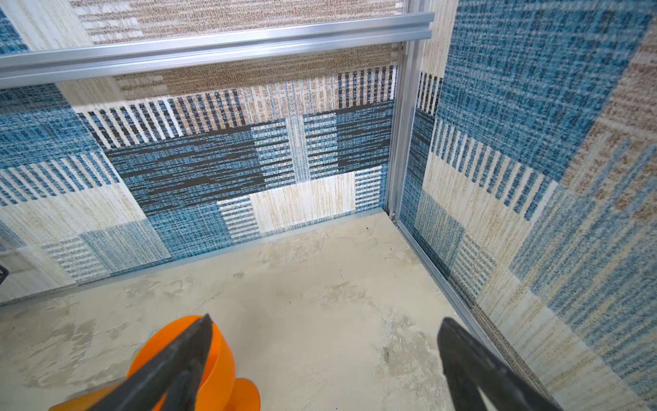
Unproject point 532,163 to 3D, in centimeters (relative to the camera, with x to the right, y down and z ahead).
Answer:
(24.9, -4.4, 27.6)

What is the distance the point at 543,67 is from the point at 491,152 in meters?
0.11

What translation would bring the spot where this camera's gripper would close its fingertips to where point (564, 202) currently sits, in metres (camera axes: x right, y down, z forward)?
(0.264, -0.051, 0.158)

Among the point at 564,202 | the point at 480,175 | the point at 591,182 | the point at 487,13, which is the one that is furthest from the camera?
the point at 480,175

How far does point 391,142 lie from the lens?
525 mm

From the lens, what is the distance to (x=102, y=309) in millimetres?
450

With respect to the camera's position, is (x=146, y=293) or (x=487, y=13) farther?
(x=146, y=293)

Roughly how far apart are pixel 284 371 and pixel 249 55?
426mm

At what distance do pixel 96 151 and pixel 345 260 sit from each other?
49.0 centimetres

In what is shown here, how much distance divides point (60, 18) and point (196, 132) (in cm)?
19.4

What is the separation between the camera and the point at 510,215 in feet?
1.04

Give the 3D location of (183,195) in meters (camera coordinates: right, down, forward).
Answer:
(-0.295, -0.015, 0.483)

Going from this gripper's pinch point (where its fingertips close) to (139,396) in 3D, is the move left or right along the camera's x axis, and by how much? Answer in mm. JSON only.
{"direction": "left", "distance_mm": 47}

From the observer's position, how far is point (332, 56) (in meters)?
0.41

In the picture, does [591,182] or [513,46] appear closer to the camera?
[591,182]

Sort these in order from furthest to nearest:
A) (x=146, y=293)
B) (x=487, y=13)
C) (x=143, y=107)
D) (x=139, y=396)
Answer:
(x=146, y=293) → (x=143, y=107) → (x=487, y=13) → (x=139, y=396)

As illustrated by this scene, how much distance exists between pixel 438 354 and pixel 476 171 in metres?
0.27

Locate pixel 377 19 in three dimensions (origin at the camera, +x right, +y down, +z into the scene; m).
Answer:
(0.073, -0.237, 0.319)

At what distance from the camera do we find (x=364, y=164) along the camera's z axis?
0.56m

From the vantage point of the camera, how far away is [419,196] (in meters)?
0.52

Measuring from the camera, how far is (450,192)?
1.396 feet

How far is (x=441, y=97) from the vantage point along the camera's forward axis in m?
0.40

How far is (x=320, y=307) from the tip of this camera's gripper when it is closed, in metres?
0.35

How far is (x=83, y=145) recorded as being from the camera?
1.277 feet

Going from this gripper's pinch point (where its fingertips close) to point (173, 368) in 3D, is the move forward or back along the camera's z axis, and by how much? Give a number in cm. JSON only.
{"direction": "back", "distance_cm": 2.2}

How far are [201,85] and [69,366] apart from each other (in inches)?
19.03

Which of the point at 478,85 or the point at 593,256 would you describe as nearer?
the point at 593,256
